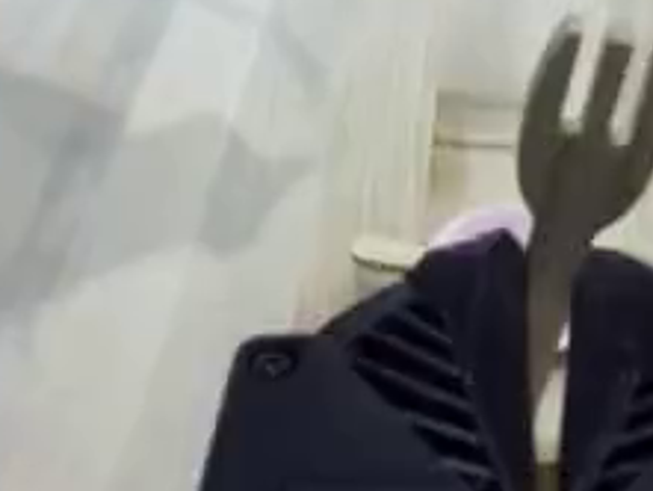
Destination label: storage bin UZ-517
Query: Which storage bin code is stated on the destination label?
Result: The destination label states storage bin UZ-517.
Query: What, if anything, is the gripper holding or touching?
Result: The gripper appears to be holding a dark grey fork between its black jaws.
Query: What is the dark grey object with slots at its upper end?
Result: A fork
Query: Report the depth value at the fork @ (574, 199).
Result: Approximately 19.7 cm.
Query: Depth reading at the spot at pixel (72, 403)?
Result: Approximately 40.5 cm.
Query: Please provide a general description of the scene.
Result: A black gripper with ribbed jaws is in the lower part of the view, with a dark grey fork upright between the jaws. Behind it are a cream-coloured object and part of a pale purple rounded item. The surface on the left is pale, with soft grey patches and shadows.
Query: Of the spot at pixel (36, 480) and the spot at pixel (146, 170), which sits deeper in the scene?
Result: The spot at pixel (146, 170).
